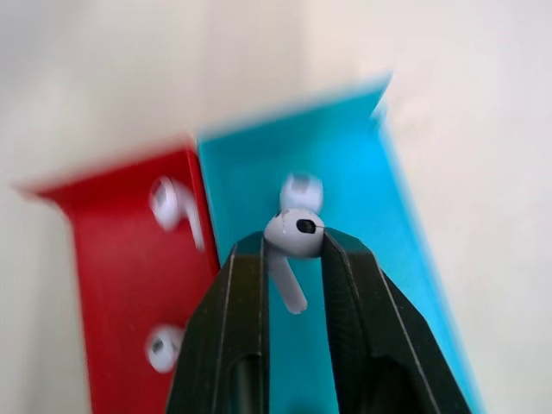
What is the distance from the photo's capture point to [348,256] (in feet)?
0.247

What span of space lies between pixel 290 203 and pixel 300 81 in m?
0.062

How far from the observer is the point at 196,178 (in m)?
0.133

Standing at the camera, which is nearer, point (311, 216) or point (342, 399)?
point (342, 399)

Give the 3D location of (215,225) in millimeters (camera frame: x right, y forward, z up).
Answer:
(-23, 137, -8)

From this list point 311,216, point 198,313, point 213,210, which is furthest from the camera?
point 213,210

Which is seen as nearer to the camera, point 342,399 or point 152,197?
point 342,399

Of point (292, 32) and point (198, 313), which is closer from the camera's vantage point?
point (198, 313)

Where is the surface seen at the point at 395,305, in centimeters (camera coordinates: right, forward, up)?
(2.3, 6.4, -1.9)

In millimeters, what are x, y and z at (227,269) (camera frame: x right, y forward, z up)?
(-10, 72, -13)

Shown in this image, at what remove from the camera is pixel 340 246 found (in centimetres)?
8.0

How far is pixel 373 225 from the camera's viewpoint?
14.1cm

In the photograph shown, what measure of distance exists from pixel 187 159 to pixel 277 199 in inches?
1.61

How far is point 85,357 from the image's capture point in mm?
150

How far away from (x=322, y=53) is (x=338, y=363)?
140 millimetres

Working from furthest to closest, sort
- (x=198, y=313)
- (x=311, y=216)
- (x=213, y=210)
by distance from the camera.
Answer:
(x=213, y=210)
(x=311, y=216)
(x=198, y=313)

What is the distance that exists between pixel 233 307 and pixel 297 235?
3.4 cm

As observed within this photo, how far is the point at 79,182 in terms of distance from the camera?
0.461 ft

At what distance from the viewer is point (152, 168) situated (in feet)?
0.471

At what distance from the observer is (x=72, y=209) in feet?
0.515

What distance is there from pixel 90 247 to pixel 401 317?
14.5 centimetres

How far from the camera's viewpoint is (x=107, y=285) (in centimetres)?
15.4

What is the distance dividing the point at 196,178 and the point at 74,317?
8.9 cm
